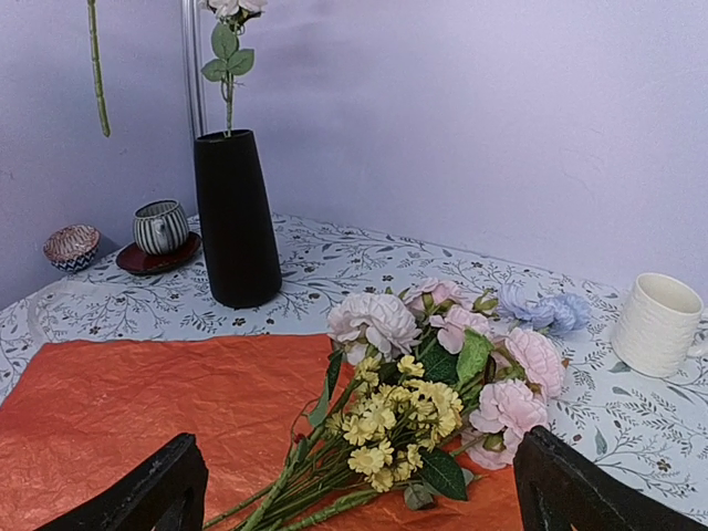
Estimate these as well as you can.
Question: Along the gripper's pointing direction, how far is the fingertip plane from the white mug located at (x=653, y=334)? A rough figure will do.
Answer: About 18 centimeters.

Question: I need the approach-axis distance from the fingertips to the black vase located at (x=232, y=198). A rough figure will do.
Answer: About 33 centimeters.

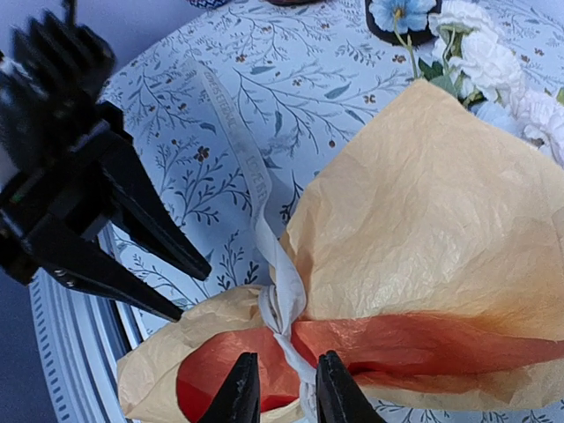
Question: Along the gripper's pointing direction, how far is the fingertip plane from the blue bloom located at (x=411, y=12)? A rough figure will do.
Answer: About 21 centimeters.

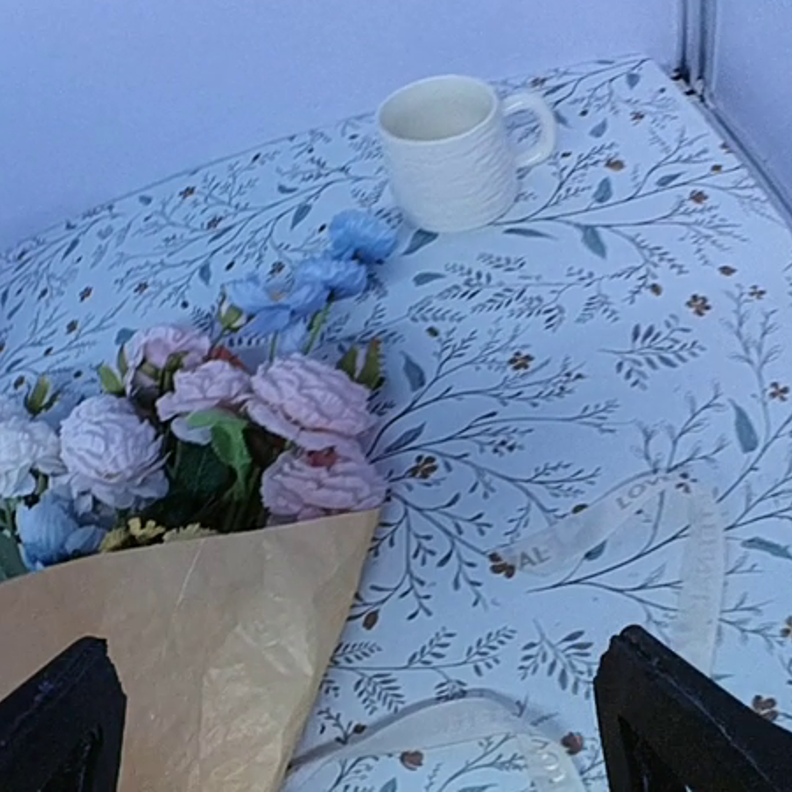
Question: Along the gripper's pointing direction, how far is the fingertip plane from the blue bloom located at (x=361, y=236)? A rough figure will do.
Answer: About 36 centimeters.

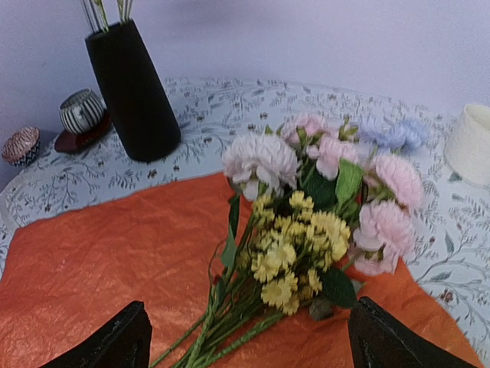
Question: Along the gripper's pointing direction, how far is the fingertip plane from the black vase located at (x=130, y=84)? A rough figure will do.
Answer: About 27 centimeters.

